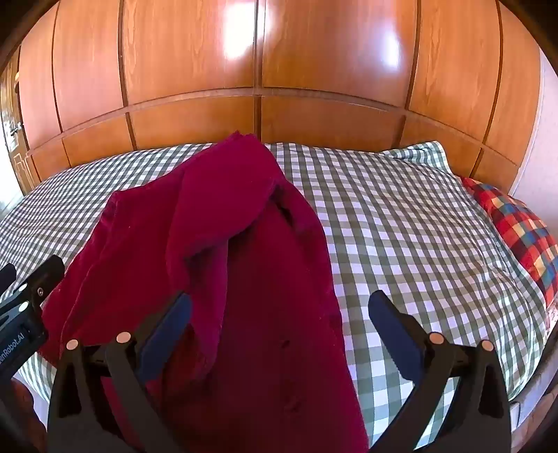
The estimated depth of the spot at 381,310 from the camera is 3.6 inches.
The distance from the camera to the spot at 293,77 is 15.7 inches.
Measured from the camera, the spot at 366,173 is 15.7 inches away.
